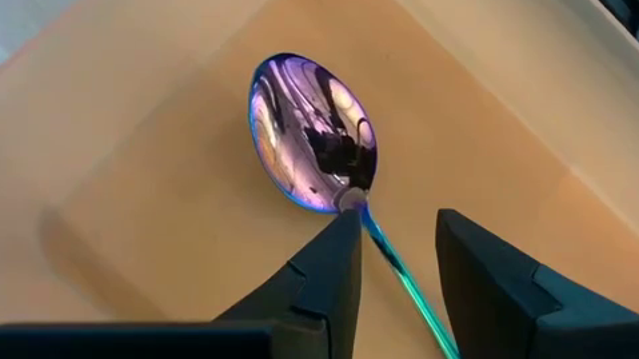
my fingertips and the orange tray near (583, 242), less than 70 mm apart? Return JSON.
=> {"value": false}
